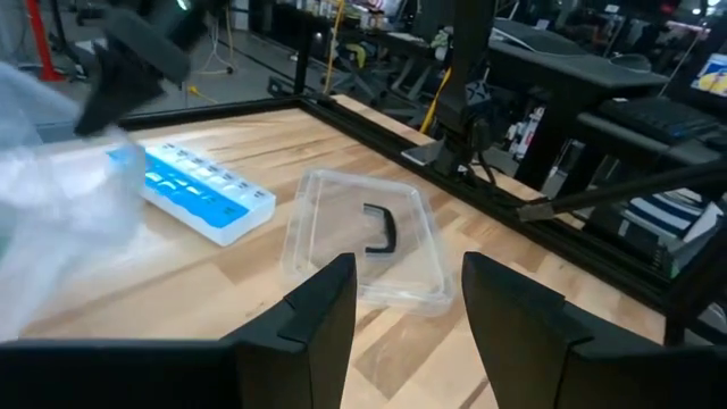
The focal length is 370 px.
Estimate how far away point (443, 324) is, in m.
0.379
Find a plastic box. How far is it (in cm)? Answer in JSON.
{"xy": [334, 226], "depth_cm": 47.2}
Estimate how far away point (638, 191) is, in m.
0.452
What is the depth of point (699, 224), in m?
2.255
